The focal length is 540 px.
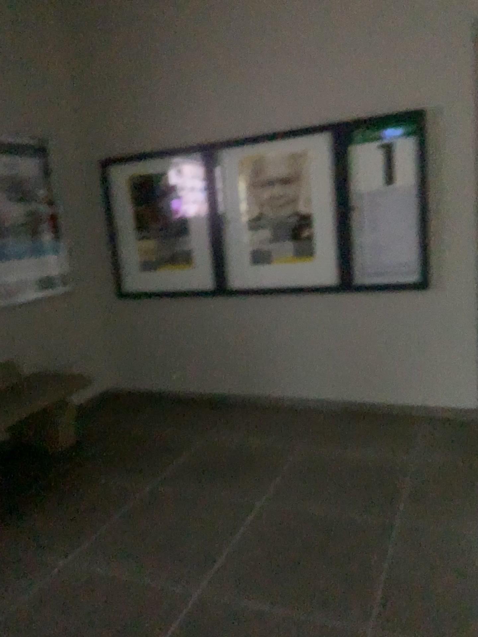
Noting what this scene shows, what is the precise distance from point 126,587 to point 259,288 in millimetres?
2321

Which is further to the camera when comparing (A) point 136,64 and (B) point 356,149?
(A) point 136,64

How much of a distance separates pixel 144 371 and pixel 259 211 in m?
1.68

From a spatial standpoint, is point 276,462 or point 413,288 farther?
point 413,288

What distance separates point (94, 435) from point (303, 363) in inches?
62.7

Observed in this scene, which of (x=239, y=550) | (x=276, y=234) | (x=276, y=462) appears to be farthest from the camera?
(x=276, y=234)

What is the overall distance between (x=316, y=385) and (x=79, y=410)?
1896mm

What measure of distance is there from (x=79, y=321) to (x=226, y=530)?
2519 millimetres

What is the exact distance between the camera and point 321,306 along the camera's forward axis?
3.86 meters

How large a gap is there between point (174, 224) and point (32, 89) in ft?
4.72

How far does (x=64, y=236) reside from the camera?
4.29m

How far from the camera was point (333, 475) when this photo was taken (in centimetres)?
298

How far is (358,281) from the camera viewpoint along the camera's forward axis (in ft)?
12.2

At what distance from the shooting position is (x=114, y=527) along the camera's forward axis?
8.65 ft

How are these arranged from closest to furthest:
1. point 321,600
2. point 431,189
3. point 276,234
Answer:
point 321,600 → point 431,189 → point 276,234

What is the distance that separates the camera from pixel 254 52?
3.72 metres

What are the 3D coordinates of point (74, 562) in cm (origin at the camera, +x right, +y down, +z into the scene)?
(-73, 112, 239)

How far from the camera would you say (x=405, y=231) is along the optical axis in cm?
353

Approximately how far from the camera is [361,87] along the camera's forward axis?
136 inches

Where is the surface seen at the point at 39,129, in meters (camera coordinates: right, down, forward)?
(-1.50, -1.38, 4.06)

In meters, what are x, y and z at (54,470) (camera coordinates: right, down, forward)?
(-1.13, 0.98, 3.33)

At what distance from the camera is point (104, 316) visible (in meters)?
4.61
